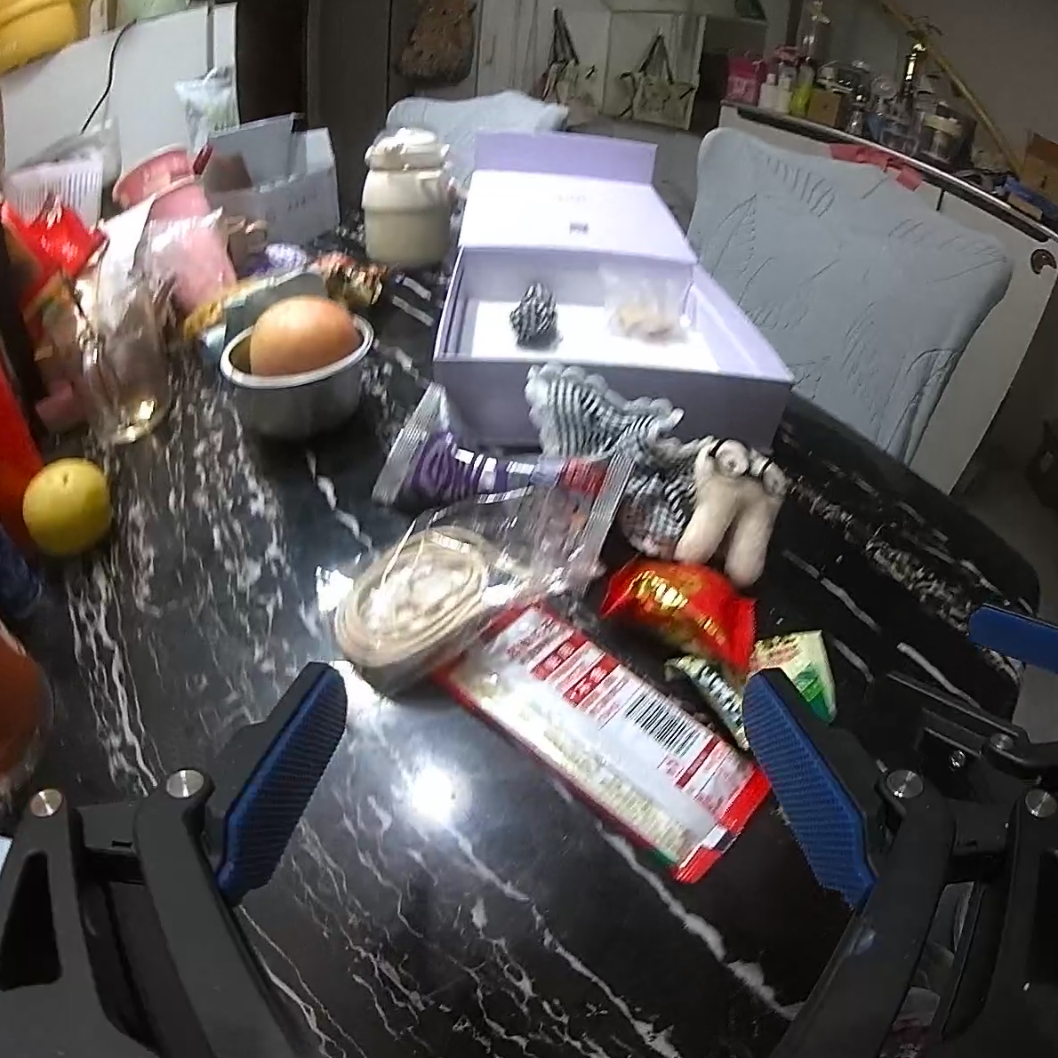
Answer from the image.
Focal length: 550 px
### What depth would a depth sensor at the camera report for the bag near (435,54)? Measure in centimeters.
160 cm.

### Could you tell me how long the red snack packet near (686,605) is in the real world? Measure in centimeters.
7 cm.

### How wide does the red snack packet near (686,605) measure? Measure in centimeters.
4 cm.

### What distance separates the round fruit near (69,500) from the camera? Measure in centimeters.
21 cm.

